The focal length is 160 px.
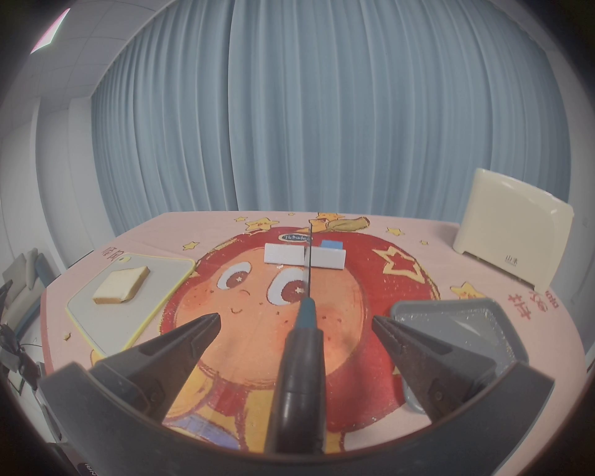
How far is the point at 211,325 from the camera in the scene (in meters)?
0.080

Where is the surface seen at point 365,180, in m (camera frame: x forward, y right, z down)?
(0.798, 0.366, -0.308)

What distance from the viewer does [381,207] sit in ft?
2.756

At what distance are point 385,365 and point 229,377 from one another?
126mm

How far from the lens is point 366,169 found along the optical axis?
0.772 meters

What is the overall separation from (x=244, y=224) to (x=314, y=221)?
0.174 metres

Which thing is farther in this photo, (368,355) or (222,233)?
(222,233)

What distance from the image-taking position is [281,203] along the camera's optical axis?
99.3cm

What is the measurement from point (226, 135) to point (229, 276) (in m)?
0.986

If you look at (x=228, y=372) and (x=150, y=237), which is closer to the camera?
(x=228, y=372)

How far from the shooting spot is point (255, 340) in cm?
13.0

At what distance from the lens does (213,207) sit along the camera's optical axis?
1.090m

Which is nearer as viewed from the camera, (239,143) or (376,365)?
(376,365)

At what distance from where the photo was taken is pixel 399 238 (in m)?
0.288

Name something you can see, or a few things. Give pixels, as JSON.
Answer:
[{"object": "toaster", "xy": [511, 226]}, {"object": "knife", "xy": [301, 384]}, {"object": "grey plate", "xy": [459, 328]}]

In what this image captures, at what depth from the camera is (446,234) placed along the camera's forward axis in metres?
0.292

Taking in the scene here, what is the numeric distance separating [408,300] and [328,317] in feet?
0.285

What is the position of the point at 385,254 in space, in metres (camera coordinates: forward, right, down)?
(0.243, 0.144, 0.027)
